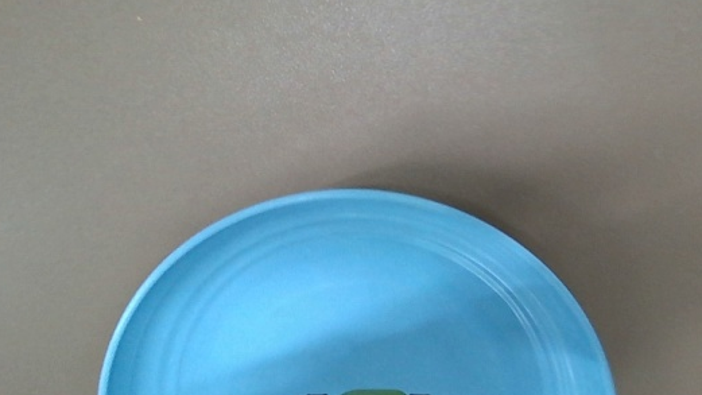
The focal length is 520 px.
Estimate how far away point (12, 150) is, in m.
0.203
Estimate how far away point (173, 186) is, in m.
0.206
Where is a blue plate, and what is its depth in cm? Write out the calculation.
Location: (333, 291)
Opposite edges: (114, 335), (600, 347)
Size in pixels = √((600 − 114)² + (347 − 335)²) = 486 px
Physical size ≈ 17.9 cm
Distance = focal length × physical size ÷ size in pixels = 520 × 17.9 ÷ 486 = 19.2 cm
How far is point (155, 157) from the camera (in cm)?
20.3
